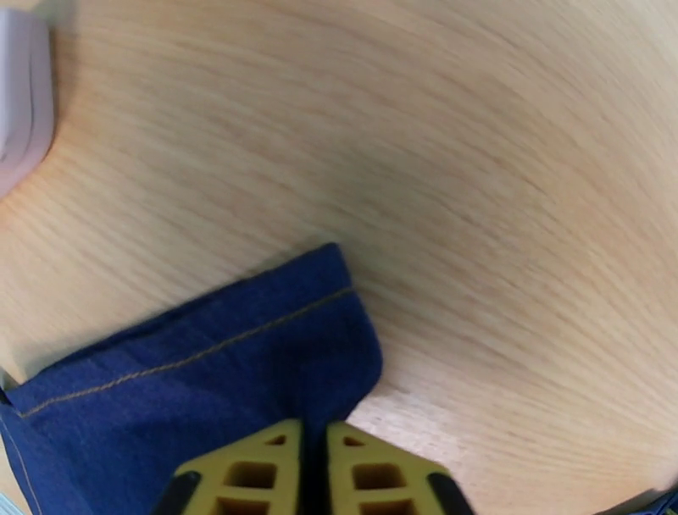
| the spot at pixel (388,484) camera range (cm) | 6.8 |
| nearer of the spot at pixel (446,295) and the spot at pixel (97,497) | spot at pixel (446,295) |
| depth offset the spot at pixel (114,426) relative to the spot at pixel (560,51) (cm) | 3.0 |
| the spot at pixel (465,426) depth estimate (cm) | 10.4 |
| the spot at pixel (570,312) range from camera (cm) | 9.5 |
